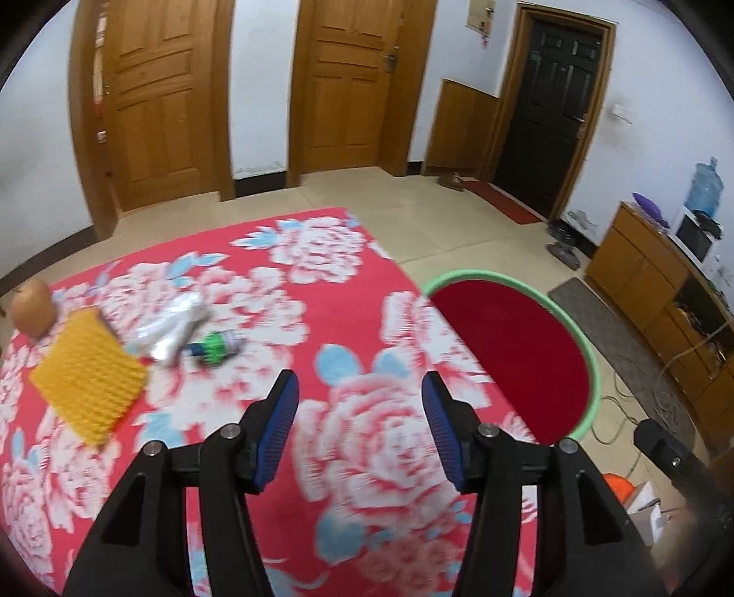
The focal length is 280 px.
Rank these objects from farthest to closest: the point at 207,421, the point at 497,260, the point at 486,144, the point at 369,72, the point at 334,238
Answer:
the point at 486,144
the point at 369,72
the point at 497,260
the point at 334,238
the point at 207,421

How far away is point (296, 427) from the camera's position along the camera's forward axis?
17.2 cm

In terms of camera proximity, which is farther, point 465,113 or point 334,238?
point 465,113

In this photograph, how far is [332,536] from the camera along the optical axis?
12.3 cm

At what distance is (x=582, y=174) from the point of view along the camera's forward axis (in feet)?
5.043

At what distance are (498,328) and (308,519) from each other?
348mm

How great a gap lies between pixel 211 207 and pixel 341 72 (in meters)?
1.286

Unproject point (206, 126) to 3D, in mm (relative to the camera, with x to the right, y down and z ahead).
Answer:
(-977, -1104, 1291)

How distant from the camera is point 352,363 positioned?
0.215m

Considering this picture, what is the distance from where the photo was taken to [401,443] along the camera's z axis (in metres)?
0.173

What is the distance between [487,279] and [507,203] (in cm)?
226.1

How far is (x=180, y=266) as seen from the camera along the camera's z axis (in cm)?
27.0

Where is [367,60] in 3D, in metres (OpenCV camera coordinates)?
(0.023, -1.771, 1.488)

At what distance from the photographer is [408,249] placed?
1.349 meters

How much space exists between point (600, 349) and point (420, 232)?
1.152m

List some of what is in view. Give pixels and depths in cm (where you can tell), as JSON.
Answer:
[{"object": "crumpled clear wrapper", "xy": [172, 327]}, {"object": "yellow ridged mat", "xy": [87, 374]}, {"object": "red basin", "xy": [521, 348], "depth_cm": 35.7}, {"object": "round brownish fruit", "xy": [31, 309]}]

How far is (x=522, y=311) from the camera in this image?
1.138 feet
